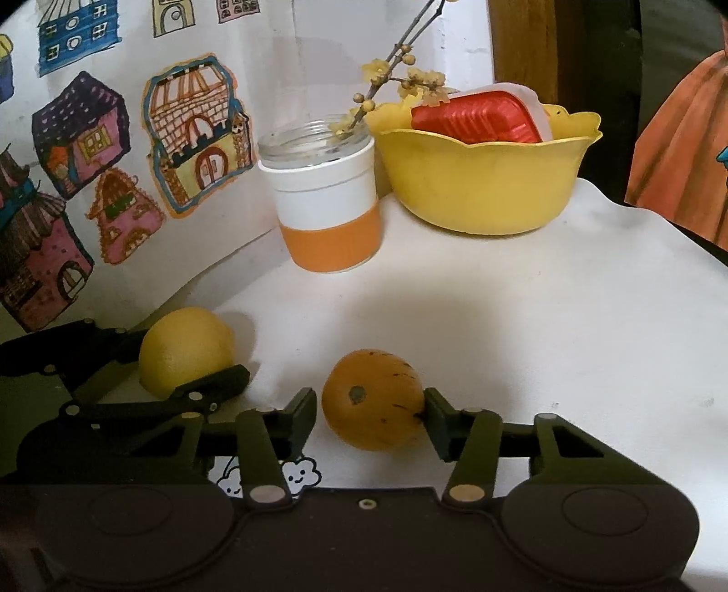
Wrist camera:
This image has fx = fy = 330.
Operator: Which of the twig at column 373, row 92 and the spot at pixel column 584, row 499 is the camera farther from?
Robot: twig at column 373, row 92
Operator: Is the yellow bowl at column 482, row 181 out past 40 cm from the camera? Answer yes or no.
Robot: No.
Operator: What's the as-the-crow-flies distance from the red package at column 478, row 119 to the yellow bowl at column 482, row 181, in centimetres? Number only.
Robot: 5.3
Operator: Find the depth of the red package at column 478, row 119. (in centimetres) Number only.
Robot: 20.8
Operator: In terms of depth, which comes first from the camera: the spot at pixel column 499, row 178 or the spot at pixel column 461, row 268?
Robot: spot at pixel column 499, row 178
